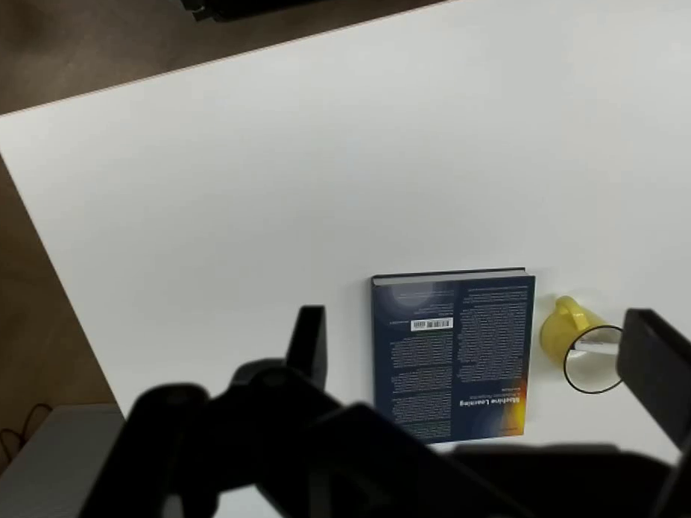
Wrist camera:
how far away is the mug @ (x=556, y=338) from the camera in this shot
[inches]
~27.1 in
Quick one: depth of the book @ (x=452, y=364)? [inches]
~28.0 in
How far is it from the mug @ (x=556, y=338) over to the marker @ (x=595, y=348)? [inches]
~2.2 in
How far back from the lens is the marker @ (x=595, y=348)? [inches]
~27.3 in
How far is the point at (x=488, y=428) from me, looking through this camera? [inches]
~29.3 in
Depth-wise, which is further back, the point at (x=103, y=62) or the point at (x=364, y=383)?
the point at (x=103, y=62)
